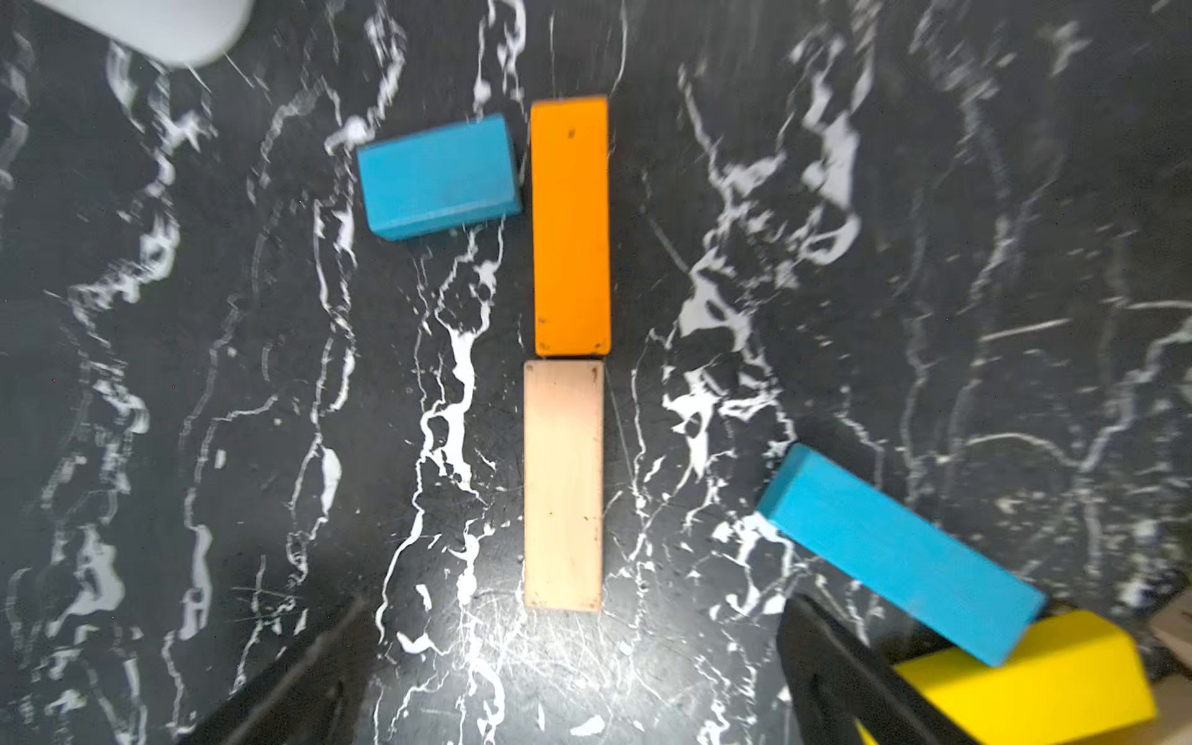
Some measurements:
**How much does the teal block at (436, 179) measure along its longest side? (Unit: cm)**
6.3

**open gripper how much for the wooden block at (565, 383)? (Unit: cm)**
3.2

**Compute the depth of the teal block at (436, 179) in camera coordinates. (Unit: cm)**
17.3

